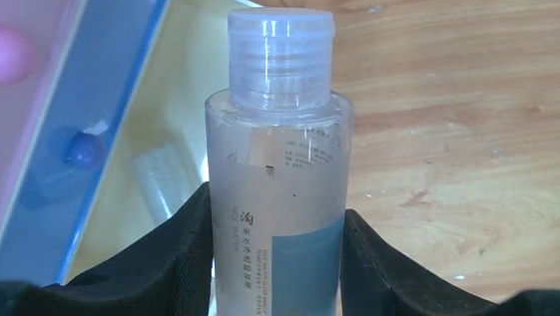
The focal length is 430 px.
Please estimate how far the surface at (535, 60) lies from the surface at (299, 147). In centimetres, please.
29.3 centimetres.
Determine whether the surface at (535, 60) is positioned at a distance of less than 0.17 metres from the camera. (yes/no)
No.
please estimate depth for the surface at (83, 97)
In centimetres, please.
20.6 centimetres.
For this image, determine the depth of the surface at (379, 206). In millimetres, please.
333 millimetres.
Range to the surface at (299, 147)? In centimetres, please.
10.7 centimetres.
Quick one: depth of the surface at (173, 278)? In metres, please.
0.086 metres.
